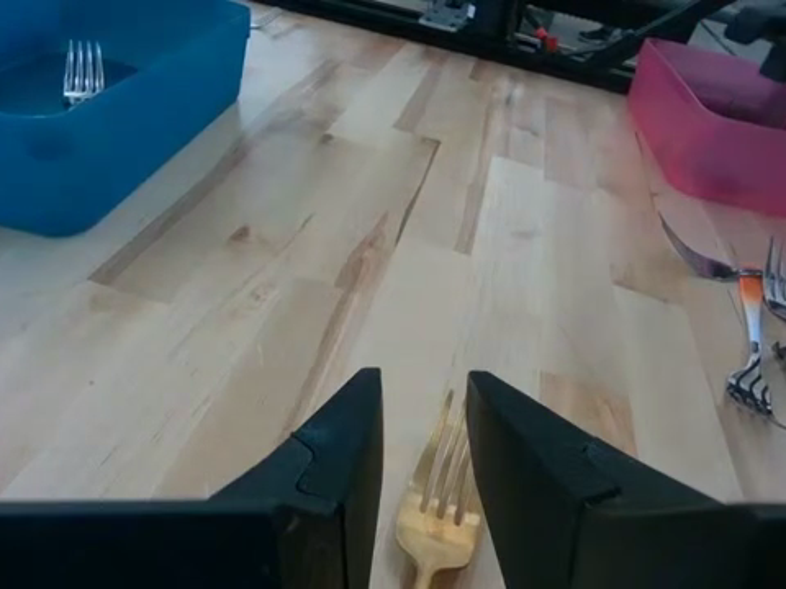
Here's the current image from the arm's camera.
Along the line the hand is pointing, how far ahead of the fingertips does the gold fork at (442, 481) lie? Use a full sentence.
Depth-wise, along the approach, the gold fork at (442, 481) lies in front of the fingers by 2.7 inches.
Gripper-frame vertical error to the gold fork at (442, 481)? Use a full sentence.
In the gripper frame, the vertical correction needed to align with the gold fork at (442, 481) is 3.1 inches down.
Is the gripper currently to the right of the gold fork at (442, 481), so that it must move left? (Y/N)
N
sideways and vertical correction to aim the gripper at the tines at (434, 527)? Use a full sentence.
In the plane normal to the approach direction, the tool must move to align with the tines at (434, 527) by 0.4 inches right and 3.1 inches down.
How far should the end effector advance along its axis to be level with the tines at (434, 527)? Use a full sentence.
The along-axis distance from the fingertips to the tines at (434, 527) works out to 1.8 inches.
